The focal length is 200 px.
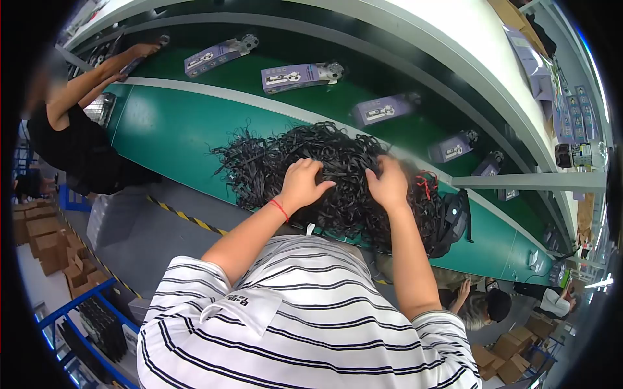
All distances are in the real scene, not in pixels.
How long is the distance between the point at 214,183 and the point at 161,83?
0.60m

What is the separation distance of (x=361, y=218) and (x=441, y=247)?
1.253 feet

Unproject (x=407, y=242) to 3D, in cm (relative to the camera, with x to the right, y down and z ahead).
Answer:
(18.2, 9.3, 36.8)

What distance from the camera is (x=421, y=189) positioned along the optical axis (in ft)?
2.09

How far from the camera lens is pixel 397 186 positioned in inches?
16.00

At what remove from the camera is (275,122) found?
638mm

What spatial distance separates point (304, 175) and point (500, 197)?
109.5 centimetres

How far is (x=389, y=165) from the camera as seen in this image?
433 millimetres

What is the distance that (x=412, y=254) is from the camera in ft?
1.18

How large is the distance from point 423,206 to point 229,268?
628 millimetres

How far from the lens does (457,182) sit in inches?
27.43

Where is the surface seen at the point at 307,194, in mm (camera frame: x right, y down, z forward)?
(-22, -5, 466)

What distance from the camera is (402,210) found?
1.280ft

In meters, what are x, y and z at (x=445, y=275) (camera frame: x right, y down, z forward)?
(0.868, 0.533, 1.067)

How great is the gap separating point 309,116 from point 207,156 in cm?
38.8

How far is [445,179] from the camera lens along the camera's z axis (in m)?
0.71

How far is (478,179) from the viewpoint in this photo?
0.66m
